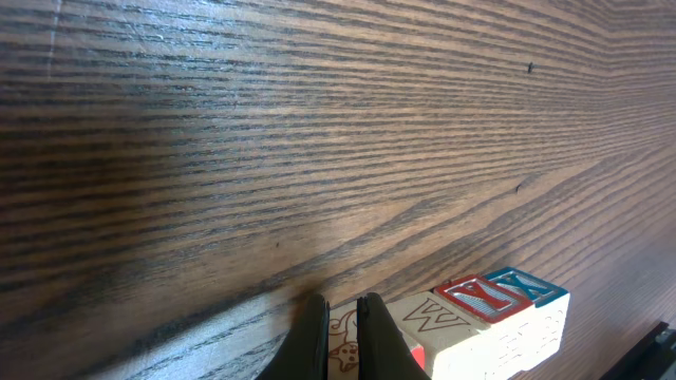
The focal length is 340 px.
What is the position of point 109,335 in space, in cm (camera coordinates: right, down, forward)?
(-5.6, 3.5, 8.3)

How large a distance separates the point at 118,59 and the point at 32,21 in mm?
14

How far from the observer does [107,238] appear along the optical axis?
7.9 cm

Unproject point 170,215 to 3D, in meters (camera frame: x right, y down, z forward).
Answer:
(-0.042, 0.006, 0.085)

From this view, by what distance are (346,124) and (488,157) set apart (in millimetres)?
75

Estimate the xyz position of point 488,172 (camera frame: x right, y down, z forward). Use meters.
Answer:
(0.066, -0.008, 0.151)

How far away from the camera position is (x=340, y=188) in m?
0.111

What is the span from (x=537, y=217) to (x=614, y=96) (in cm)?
9.3

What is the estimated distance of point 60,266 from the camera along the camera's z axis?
0.246 ft

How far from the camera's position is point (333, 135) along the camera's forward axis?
0.105 meters

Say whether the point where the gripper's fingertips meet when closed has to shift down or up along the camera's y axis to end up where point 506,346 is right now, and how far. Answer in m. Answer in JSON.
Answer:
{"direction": "down", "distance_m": 0.026}

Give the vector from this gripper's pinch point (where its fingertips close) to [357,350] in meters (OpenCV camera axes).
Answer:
(0.006, 0.012, 0.002)

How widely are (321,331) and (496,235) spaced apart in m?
0.121

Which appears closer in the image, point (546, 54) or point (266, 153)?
point (266, 153)

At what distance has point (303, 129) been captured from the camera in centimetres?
9.9

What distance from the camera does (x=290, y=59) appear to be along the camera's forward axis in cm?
9.3

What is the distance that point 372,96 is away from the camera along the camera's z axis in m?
0.110

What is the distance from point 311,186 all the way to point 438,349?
0.066 m

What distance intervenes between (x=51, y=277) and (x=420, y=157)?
0.366 ft

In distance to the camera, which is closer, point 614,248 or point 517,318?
point 517,318

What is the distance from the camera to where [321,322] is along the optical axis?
0.077m

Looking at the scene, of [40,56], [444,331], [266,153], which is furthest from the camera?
[444,331]

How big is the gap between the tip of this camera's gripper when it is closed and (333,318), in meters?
0.020

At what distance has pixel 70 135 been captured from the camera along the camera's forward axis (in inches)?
2.80

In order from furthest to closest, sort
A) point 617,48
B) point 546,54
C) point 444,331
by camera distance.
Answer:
point 617,48
point 546,54
point 444,331

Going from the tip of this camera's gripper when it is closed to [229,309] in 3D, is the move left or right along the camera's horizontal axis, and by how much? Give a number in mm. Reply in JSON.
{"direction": "left", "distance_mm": 31}

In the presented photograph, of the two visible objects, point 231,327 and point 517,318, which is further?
point 517,318
